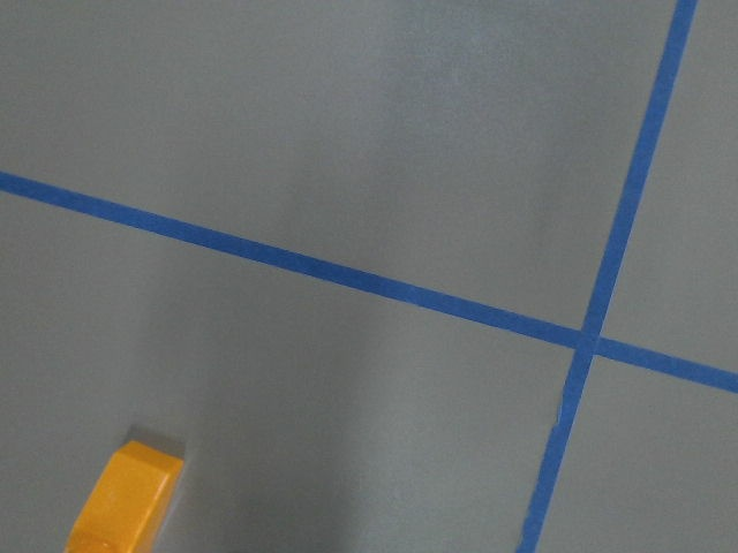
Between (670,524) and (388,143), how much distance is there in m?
0.25

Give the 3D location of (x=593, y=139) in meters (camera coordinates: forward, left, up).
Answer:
(0.272, -0.113, 0.069)

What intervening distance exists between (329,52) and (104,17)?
12.0 centimetres

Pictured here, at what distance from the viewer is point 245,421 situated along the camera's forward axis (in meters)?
0.28

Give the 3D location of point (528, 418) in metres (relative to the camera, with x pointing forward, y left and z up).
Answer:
(0.277, -0.082, -0.075)

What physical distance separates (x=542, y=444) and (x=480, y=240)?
0.11 metres

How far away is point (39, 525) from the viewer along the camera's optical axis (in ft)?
0.95

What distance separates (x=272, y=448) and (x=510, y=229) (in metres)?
0.17

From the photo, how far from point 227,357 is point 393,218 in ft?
0.38

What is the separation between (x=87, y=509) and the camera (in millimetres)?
253

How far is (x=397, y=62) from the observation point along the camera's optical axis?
0.899 feet

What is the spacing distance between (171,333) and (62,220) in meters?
0.08

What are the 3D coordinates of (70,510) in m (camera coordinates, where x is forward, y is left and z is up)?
(0.288, 0.162, -0.128)

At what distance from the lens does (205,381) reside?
0.928 feet

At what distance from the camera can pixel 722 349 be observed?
0.894 feet

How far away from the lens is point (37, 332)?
11.23 inches

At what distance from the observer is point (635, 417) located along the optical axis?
27.5 cm

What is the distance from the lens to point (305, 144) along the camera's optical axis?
0.28 m
